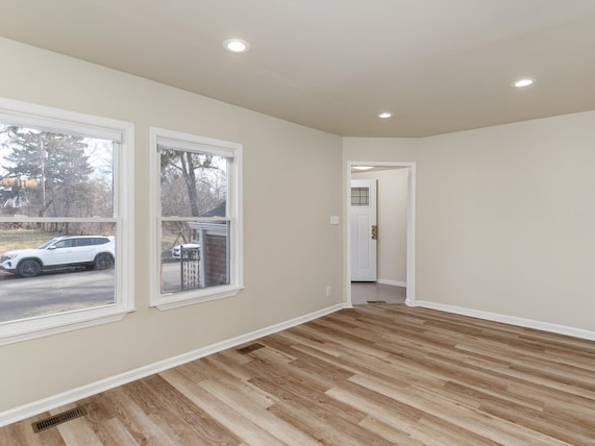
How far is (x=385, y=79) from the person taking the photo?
2831mm

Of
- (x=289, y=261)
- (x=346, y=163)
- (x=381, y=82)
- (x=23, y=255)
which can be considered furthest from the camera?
(x=346, y=163)

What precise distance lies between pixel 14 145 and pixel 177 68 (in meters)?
1.27

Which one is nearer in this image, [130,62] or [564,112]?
[130,62]

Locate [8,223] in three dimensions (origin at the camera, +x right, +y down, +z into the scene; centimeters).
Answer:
(-198, 0, 226)

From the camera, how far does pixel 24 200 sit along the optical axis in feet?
7.61

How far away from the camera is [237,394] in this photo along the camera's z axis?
8.38ft

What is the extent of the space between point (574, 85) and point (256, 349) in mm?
3894

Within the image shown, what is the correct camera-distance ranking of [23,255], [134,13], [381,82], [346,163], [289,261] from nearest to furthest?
[134,13] → [23,255] → [381,82] → [289,261] → [346,163]

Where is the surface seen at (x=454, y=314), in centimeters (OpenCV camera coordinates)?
(223, 129, 464)

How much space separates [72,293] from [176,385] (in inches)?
43.2

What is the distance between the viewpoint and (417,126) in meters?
4.31

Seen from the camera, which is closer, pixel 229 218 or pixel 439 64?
pixel 439 64

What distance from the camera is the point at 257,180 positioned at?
3.74 m

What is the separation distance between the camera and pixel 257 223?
3.75m

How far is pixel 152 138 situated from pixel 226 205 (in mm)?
1011

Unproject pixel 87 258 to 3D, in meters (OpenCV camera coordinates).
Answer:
(-1.67, 0.29, 2.61)

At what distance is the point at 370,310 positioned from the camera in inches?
192

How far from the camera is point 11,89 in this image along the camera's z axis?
2214 millimetres

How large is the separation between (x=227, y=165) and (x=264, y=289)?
1470mm

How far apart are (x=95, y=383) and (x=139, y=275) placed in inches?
34.1

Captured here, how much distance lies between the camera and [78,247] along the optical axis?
2.57m

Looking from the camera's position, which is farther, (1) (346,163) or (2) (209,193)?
(1) (346,163)
